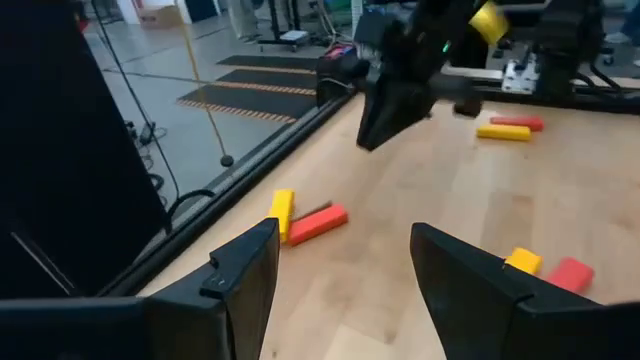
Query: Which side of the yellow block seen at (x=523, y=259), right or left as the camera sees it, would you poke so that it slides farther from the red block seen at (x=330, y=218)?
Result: left
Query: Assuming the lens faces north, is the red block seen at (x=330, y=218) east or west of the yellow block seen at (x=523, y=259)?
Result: west
